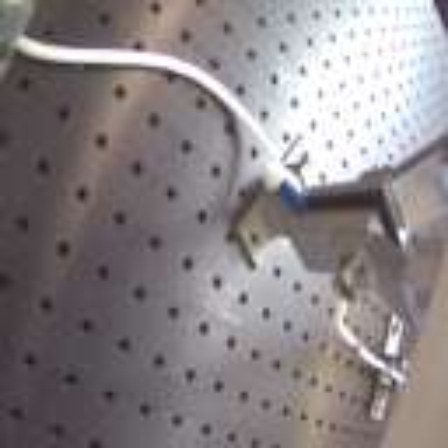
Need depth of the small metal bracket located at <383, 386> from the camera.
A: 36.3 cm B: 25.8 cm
A: 36.3 cm
